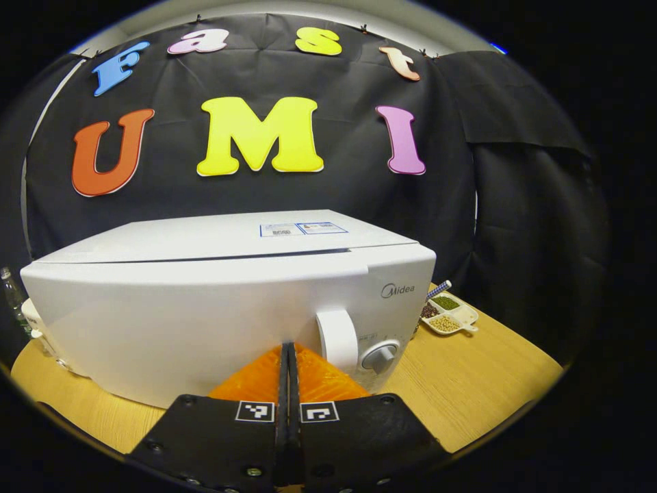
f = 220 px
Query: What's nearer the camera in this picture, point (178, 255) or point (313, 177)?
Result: point (178, 255)
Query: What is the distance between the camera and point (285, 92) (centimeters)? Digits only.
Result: 50.1
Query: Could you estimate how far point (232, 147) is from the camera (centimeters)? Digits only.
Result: 49.1
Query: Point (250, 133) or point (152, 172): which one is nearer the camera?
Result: point (152, 172)
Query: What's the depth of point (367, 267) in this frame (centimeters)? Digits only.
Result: 13.8
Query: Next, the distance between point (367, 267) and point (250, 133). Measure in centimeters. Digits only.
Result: 56.4
